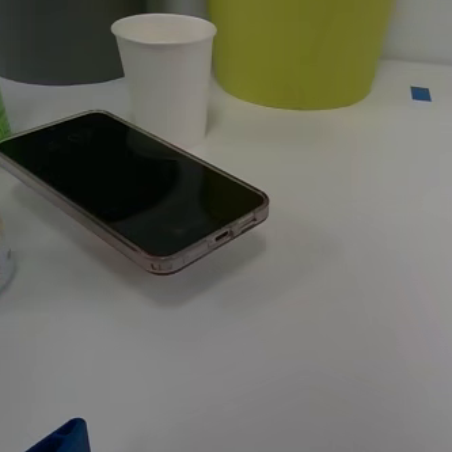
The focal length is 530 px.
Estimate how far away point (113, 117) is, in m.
0.35
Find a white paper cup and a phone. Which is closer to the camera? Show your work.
White paper cup: at (166, 69), depth ≈ 35.6 cm
Phone: at (162, 208), depth ≈ 27.2 cm
Comparison: 27.2 < 35.6
Closer to the camera: phone
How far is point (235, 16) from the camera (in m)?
0.44
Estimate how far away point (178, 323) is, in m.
0.26
